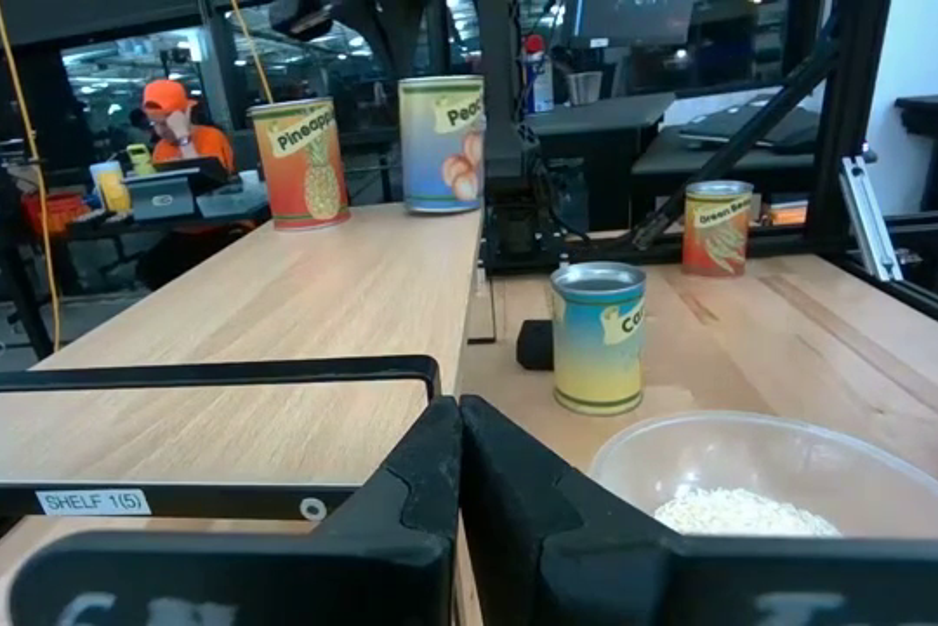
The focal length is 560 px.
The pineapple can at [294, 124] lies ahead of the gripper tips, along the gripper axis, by 14.3 inches.
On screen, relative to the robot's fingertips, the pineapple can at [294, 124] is higher.
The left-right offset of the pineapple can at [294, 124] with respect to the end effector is 3.7 inches to the left.
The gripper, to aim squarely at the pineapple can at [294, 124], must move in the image up.
